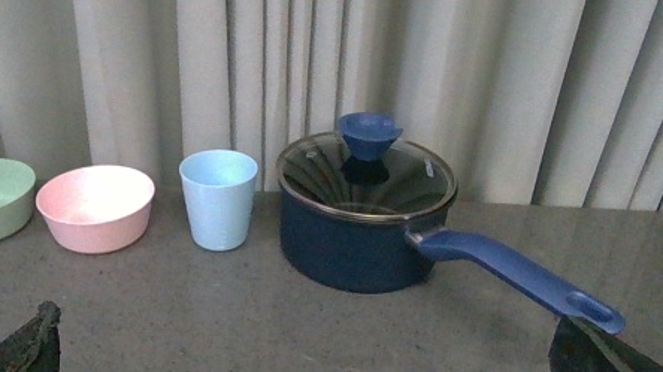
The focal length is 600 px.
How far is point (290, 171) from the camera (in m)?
0.569
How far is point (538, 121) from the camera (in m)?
0.630
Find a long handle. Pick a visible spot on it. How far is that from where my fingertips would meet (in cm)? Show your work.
Where the fingertips would meet: at (298, 332), depth ≈ 10.0 cm
Long handle: at (508, 265), depth ≈ 42.9 cm
Forward = object depth - fingertip depth = 42.9 - 10.0 = 32.9 cm
Right of the fingertips ≈ 17.8 cm
Down from the fingertips ≈ 2.6 cm
Total distance = sqrt(forward^2 + right^2 + down^2) = sqrt(32.9^2 + 17.8^2 + 2.6^2) = 37.5 cm
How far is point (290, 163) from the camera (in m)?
0.581
